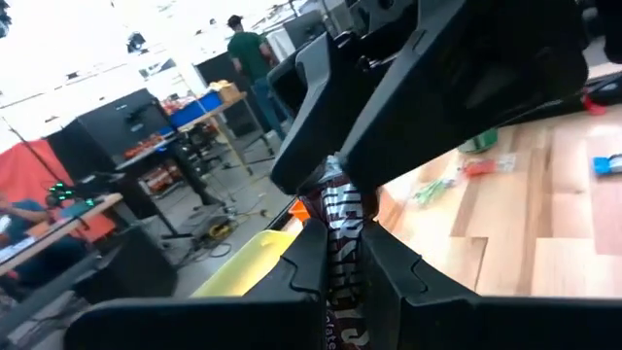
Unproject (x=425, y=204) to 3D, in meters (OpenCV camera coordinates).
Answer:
(0.158, 0.038, 0.446)

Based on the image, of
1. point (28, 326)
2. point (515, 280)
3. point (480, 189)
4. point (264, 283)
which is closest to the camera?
point (264, 283)

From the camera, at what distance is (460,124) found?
0.296 feet

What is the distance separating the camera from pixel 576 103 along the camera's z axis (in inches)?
18.03

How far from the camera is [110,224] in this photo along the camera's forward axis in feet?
9.047

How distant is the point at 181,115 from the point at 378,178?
13.271ft

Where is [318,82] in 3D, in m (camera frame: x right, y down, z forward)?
(0.002, -0.042, 0.137)

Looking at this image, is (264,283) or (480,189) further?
(480,189)

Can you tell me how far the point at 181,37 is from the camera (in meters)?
4.714

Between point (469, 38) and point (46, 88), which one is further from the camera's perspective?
point (46, 88)

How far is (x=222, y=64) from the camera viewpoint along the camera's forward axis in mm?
4936

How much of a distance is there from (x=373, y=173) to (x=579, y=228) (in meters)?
0.324

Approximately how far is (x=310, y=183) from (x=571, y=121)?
1.686 feet

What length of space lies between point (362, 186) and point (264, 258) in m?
0.408

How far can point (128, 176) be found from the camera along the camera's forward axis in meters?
3.088

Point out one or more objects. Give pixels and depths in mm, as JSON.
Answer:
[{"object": "dark brown candy", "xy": [340, 255], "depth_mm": 94}]

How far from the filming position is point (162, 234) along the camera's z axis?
136.49 inches

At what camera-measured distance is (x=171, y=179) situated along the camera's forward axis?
17.653ft
